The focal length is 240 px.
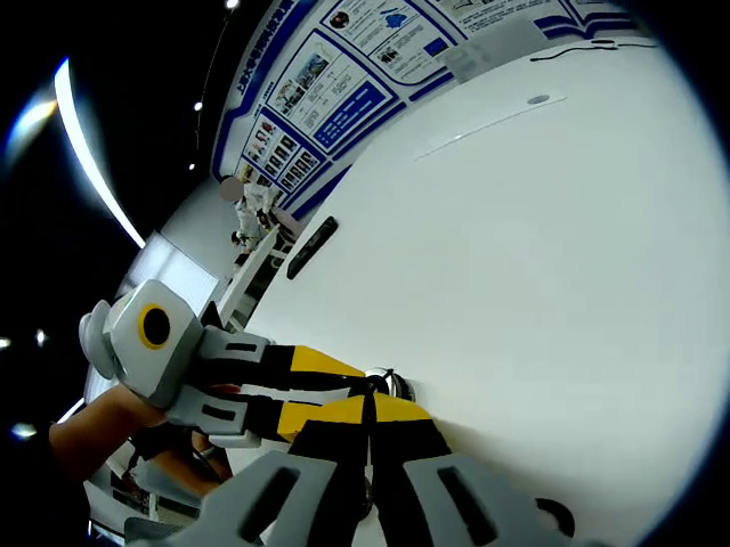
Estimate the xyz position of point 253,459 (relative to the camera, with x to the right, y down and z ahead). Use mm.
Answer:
(-138, 211, 204)

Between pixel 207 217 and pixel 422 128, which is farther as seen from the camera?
pixel 207 217

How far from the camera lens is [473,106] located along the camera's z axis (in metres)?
0.36

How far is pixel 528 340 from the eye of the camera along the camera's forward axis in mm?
102

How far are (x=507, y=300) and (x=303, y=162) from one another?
3.22 metres

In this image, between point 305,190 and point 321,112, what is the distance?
4.478 ft

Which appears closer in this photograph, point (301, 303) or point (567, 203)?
point (567, 203)

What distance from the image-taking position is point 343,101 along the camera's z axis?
186.7 cm

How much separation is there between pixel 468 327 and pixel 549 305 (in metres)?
0.05

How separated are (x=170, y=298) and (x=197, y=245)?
4.49 meters

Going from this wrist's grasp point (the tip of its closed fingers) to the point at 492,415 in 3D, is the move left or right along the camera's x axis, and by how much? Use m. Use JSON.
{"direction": "right", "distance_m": 0.055}

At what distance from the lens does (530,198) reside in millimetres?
149

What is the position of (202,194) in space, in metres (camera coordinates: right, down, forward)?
(-3.189, -1.683, 3.571)

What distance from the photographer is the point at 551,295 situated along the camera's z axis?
0.339ft

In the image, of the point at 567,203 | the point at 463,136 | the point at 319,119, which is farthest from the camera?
the point at 319,119

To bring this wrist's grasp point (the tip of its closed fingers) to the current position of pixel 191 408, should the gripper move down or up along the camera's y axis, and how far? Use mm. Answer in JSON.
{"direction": "down", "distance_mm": 20}

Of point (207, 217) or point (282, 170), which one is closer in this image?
point (282, 170)

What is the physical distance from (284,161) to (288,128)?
574 mm

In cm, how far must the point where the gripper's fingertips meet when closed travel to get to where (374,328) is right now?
7.9

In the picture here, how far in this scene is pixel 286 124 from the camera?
2282 millimetres

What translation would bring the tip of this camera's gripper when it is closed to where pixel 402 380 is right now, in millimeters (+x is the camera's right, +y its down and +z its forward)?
(15, -5, 7)

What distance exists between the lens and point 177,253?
10.612 ft

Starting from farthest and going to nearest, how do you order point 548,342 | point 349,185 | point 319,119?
point 319,119 → point 349,185 → point 548,342

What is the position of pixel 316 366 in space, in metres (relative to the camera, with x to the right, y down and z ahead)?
(-0.033, 0.052, 0.140)

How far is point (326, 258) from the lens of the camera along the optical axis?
40.5cm

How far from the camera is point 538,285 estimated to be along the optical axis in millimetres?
113

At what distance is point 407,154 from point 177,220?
465.0 centimetres
